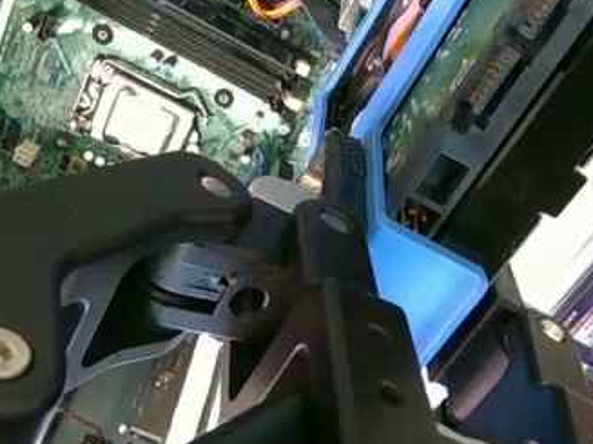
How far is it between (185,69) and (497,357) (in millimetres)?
335

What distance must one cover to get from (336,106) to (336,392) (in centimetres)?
14.6

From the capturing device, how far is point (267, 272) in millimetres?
107

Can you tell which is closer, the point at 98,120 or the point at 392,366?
the point at 392,366

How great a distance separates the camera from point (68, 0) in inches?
16.11

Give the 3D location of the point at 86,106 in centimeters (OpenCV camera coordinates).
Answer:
(-12.3, -6.8, 43.5)

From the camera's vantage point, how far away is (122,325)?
0.10 metres

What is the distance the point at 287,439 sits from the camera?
76 millimetres

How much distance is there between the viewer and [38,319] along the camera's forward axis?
7.3cm

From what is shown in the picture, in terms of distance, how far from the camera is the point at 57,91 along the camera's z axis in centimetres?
43.7

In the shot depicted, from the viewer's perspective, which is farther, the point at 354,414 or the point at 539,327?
the point at 539,327

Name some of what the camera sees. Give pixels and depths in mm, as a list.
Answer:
- disk [499, 29]: 120 mm

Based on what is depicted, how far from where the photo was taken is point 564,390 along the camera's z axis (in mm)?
99

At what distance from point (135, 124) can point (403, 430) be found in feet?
1.26

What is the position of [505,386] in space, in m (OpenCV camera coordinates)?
(0.034, 0.027, 0.115)

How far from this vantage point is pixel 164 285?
0.10 metres

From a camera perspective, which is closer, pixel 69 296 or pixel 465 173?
pixel 69 296
